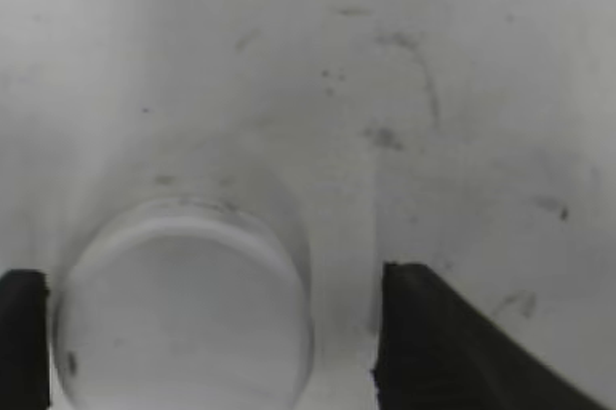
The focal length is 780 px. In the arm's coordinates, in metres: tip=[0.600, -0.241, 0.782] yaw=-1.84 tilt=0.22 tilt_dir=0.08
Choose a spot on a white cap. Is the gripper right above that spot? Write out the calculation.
White cap: at (183, 327)
Going straight down, the gripper lands at: (215, 324)
Offset right in the image: about -0.004 m
Offset up in the image: about 0.004 m
Image right, in the arm's axes = (cos(yaw), sin(yaw)) = (cos(-1.84), sin(-1.84)) = (-0.266, -0.964)
Image up, in the arm's axes = (-sin(yaw), cos(yaw)) = (0.964, -0.266)
Move = offset right * image right + offset up * image up = -0.004 * (-0.266, -0.964) + 0.004 * (0.964, -0.266) = (0.005, 0.003) m
Target = tip + move = (0.600, -0.241) + (0.005, 0.003) = (0.605, -0.238) m
Distance to move = sqrt(0.005^2 + 0.003^2) = 0.006 m
Lined up (within 0.02 m)? 0.006 < 0.02, so yes
